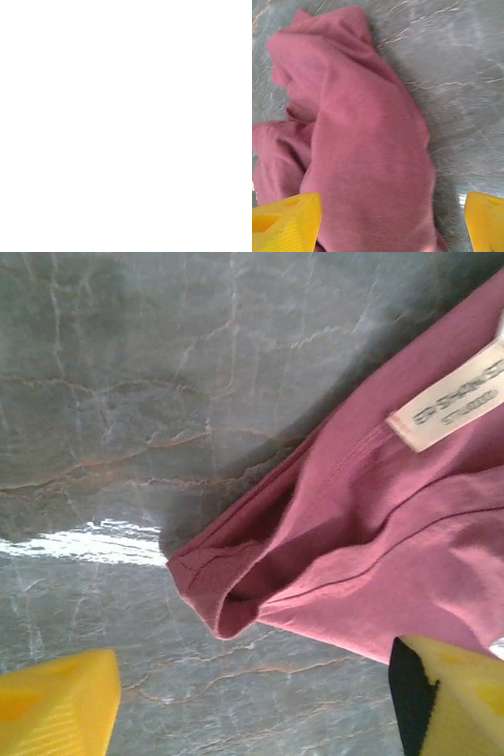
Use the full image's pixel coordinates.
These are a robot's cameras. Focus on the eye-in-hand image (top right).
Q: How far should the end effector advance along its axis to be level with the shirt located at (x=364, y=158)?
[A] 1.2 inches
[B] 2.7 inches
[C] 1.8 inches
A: [A]
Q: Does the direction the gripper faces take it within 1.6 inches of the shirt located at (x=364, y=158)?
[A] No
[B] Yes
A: [B]
